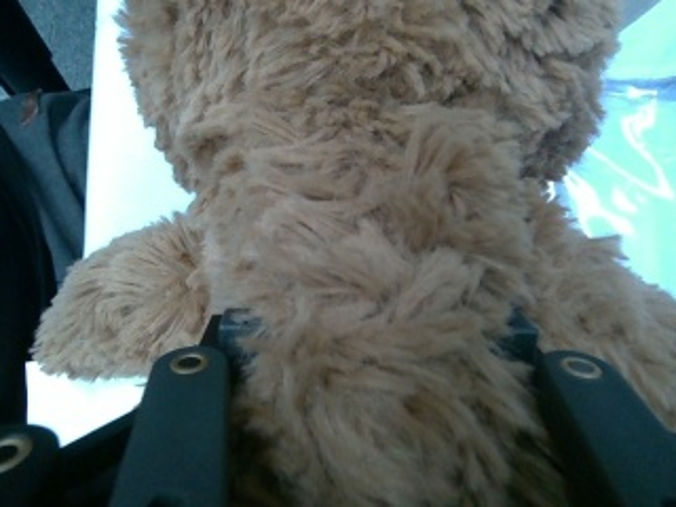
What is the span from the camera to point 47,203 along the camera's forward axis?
32.2cm

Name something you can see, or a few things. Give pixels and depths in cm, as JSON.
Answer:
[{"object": "teddy bear", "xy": [370, 263], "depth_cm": 7.9}]

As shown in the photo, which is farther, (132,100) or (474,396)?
(132,100)

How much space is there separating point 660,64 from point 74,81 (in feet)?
3.654

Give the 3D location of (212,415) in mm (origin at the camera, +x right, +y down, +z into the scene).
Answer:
(-17, 22, 60)

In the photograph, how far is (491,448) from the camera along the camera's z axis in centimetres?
6.9

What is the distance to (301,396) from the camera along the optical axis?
7.1 cm

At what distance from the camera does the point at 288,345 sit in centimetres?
7.5

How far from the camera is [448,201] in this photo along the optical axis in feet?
0.273

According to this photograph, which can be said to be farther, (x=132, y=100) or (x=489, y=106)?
(x=132, y=100)

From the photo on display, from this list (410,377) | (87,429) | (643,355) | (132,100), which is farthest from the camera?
(132,100)

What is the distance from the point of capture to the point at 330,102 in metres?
0.085

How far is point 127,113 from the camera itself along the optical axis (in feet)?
0.763

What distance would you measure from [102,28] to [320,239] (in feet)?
0.778

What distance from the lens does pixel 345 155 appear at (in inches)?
3.31

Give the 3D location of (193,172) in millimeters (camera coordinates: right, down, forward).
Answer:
(-32, -18, 98)

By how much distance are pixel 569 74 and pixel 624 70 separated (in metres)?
0.176
